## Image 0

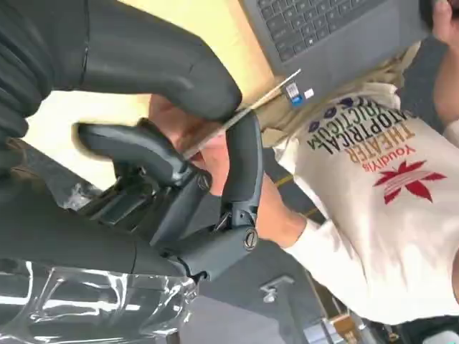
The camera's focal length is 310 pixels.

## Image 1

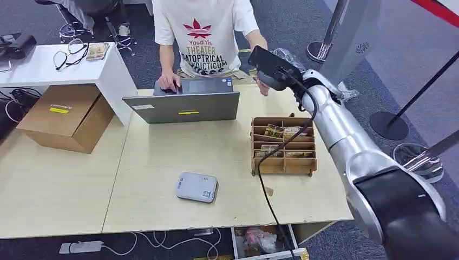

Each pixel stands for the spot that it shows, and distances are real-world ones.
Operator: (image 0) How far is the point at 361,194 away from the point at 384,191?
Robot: roughly 44 mm
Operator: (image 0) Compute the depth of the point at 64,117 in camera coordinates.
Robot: roughly 410 mm
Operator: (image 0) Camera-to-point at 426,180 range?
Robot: roughly 599 mm
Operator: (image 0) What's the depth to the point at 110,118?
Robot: roughly 429 mm
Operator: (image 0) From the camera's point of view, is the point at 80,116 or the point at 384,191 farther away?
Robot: the point at 384,191
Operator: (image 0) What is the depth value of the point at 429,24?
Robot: roughly 475 mm
